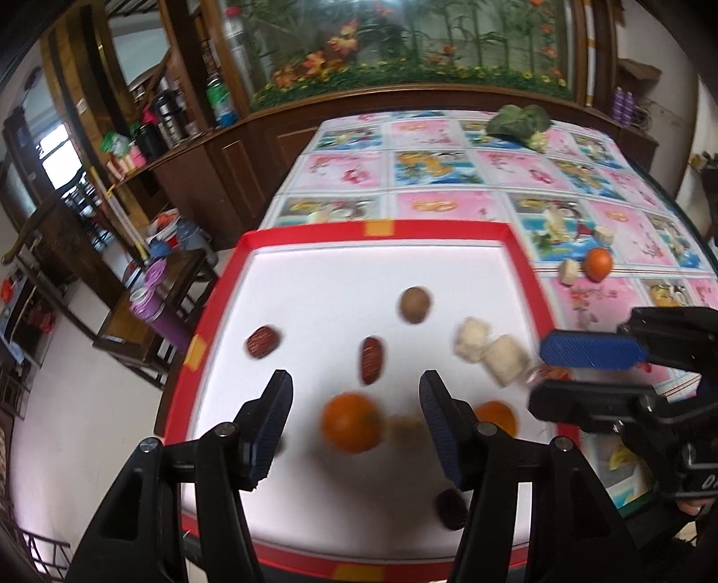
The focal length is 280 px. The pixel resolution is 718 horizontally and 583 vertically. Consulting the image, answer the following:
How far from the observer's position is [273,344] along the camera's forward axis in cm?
19.6

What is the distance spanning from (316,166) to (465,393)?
39.3 cm

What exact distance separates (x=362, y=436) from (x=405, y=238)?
17.9 centimetres

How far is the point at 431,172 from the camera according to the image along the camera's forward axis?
355 mm

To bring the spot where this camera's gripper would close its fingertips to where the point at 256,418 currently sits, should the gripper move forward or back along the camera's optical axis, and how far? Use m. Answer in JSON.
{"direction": "back", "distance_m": 0.048}

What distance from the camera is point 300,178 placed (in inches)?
15.03

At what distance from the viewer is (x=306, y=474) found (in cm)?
14.4

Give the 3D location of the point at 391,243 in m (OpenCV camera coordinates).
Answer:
(0.033, -0.056, 0.256)

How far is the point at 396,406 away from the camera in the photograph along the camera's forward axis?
0.165 m

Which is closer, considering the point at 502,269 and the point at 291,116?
the point at 502,269

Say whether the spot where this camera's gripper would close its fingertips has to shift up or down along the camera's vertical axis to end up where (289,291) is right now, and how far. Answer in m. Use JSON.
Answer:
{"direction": "up", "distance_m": 0.045}

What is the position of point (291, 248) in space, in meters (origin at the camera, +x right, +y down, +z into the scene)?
(-0.064, -0.055, 0.269)

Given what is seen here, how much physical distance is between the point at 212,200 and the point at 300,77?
813mm

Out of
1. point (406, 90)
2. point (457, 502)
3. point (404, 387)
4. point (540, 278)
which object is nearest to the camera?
point (457, 502)

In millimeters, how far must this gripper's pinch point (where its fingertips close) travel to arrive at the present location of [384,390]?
52

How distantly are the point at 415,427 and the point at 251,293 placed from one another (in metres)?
0.180

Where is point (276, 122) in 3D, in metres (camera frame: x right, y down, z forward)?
(-0.395, -0.901, 1.121)

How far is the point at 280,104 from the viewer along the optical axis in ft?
3.519

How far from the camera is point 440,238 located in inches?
9.68

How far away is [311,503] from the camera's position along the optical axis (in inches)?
5.22

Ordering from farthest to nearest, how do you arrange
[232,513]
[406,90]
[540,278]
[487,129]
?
[406,90], [487,129], [540,278], [232,513]

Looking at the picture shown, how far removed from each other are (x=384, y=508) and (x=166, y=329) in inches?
20.92

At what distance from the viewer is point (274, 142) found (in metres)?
1.217

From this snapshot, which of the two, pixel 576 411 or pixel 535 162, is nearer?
pixel 576 411

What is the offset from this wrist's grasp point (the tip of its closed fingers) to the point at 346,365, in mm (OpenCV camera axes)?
(-6, 8, 57)

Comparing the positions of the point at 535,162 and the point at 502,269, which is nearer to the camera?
the point at 502,269

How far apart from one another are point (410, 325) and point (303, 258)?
125mm
